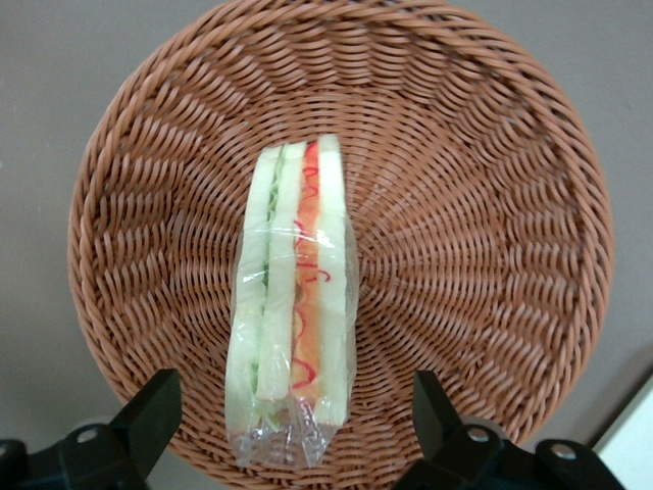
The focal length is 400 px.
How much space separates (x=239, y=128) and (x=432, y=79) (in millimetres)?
114

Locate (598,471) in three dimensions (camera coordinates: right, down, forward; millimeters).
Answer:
(62, 51, 90)

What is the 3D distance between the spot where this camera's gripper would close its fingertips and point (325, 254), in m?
0.054

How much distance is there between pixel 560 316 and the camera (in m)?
0.219

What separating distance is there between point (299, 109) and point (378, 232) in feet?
0.287

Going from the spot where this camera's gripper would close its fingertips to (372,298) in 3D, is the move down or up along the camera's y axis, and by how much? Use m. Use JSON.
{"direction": "up", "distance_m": 0.021}

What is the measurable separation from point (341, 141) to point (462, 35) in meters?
0.084

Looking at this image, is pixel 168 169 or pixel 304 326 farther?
pixel 168 169

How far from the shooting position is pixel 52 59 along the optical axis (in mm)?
248

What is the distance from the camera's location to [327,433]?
0.151m

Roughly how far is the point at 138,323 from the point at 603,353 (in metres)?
0.313

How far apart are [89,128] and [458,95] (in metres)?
0.230

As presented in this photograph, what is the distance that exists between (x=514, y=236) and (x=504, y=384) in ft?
0.295

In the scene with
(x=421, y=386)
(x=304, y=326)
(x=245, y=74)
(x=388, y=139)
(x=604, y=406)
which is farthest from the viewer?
(x=604, y=406)

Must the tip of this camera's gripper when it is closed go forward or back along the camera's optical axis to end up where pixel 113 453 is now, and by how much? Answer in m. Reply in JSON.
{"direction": "back", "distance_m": 0.066}

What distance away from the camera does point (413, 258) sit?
0.819 ft

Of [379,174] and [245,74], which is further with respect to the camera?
[379,174]

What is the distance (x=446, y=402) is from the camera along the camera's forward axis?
0.123 metres

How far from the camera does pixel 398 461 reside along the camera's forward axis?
0.250 meters

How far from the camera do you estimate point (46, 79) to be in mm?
251

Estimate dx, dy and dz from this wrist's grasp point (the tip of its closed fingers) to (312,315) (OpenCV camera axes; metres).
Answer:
(0.005, -0.025, 0.002)

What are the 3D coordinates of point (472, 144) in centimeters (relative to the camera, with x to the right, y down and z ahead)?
(8.6, -6.3, 23.6)

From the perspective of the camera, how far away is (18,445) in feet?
0.369

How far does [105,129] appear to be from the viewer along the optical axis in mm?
201

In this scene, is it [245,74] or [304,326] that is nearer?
[304,326]

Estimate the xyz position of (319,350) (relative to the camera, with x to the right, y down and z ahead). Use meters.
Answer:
(-0.004, 0.040, 0.160)

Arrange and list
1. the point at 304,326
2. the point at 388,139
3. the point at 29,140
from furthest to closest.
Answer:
the point at 29,140 > the point at 388,139 > the point at 304,326
